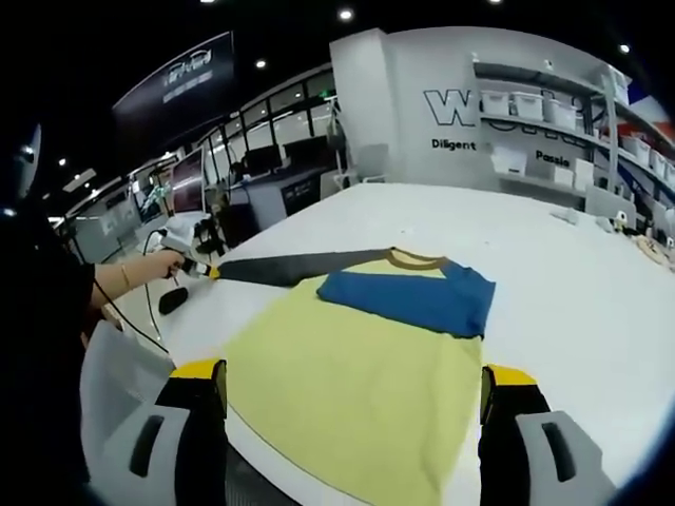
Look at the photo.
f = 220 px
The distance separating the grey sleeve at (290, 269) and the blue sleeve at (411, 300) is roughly twenty-eight centimetres.
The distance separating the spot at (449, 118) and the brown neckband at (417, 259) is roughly two hundred forty-five centimetres.
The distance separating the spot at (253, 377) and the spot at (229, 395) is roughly five centimetres.
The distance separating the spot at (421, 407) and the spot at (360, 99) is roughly two hundred eighty-one centimetres.
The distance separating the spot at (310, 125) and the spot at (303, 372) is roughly four hundred centimetres.
